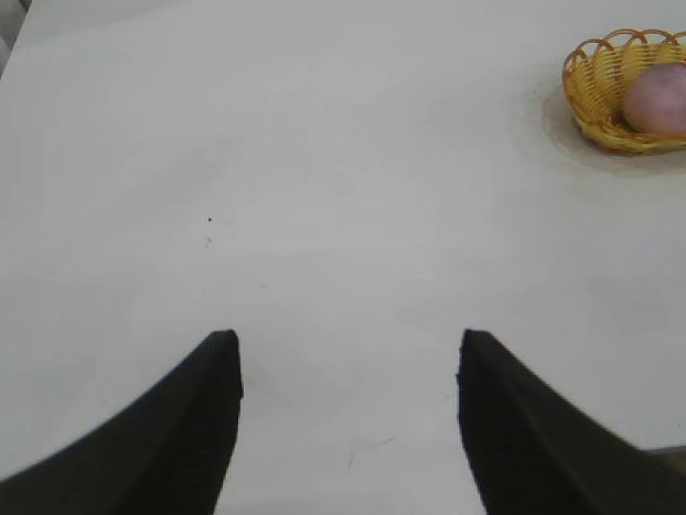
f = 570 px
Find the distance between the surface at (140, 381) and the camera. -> Somewhere near 36.3 centimeters.
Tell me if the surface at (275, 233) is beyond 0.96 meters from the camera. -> Nope.
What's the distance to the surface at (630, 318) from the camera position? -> It's roughly 37.9 centimeters from the lens.
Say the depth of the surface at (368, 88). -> Looks like 51.1 centimeters.
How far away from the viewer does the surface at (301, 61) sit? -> Approximately 53.4 centimeters.
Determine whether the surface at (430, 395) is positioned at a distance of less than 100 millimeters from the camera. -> Nope.
